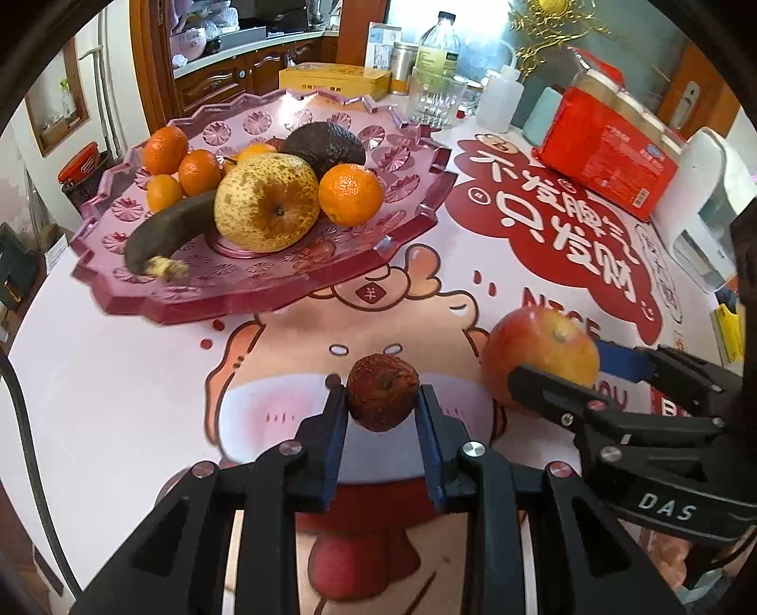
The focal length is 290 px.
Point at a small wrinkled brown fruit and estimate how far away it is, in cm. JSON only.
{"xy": [382, 385], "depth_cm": 10.7}
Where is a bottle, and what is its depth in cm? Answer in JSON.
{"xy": [503, 92], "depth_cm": 33.2}
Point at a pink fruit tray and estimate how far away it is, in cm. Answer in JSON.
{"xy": [156, 300], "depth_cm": 9.3}
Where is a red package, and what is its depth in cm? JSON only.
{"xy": [590, 144], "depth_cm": 28.6}
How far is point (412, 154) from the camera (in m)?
0.192
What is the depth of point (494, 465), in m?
0.070
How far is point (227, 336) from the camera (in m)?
0.163
